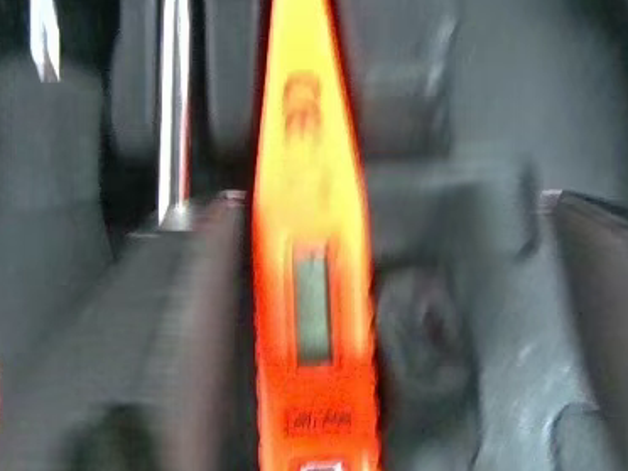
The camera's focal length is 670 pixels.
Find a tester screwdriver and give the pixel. column 313, row 277
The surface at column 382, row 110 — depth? 10.7 cm.
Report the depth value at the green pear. There isn't a green pear in this view.
